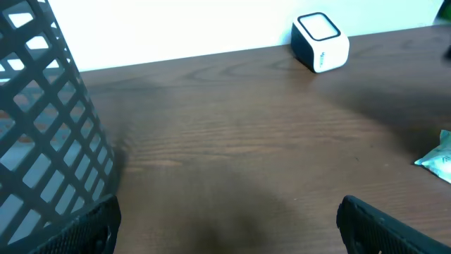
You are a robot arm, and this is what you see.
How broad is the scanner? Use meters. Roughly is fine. Around 0.14 m, I'd say.
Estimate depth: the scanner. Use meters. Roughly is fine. 0.45 m.
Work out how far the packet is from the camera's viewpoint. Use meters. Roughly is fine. About 0.30 m.
